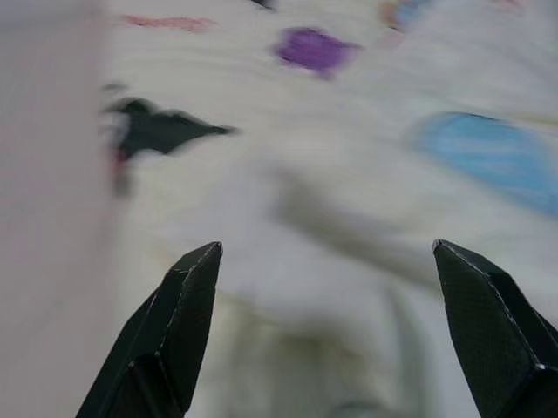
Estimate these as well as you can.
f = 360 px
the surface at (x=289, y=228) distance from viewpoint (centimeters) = 22.2
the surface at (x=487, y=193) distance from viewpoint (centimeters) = 16.9
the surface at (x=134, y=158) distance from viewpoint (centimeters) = 36.4
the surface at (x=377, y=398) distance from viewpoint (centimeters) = 18.2
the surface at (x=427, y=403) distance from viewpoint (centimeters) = 17.2
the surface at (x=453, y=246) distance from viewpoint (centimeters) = 10.4
